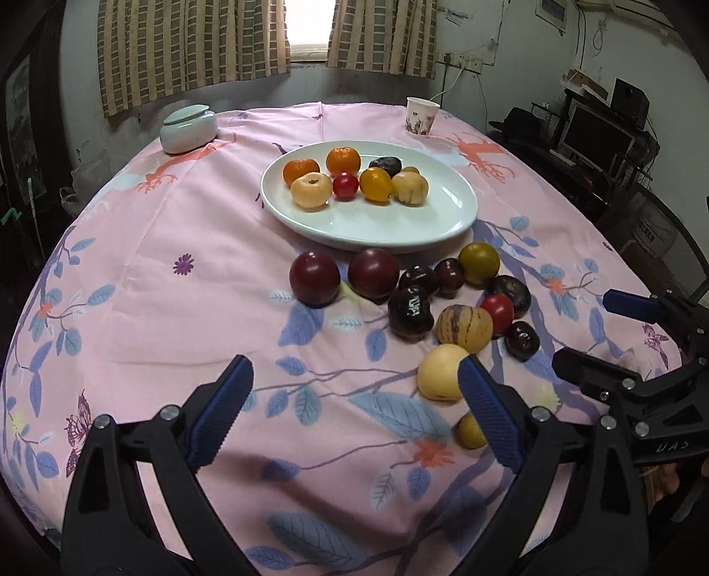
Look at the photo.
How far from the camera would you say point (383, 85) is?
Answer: around 101.5 centimeters
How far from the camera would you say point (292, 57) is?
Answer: around 85.1 centimeters
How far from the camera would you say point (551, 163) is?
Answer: around 84.5 centimeters
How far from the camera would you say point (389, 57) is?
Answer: around 79.2 centimeters
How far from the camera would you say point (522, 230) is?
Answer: around 30.5 centimeters
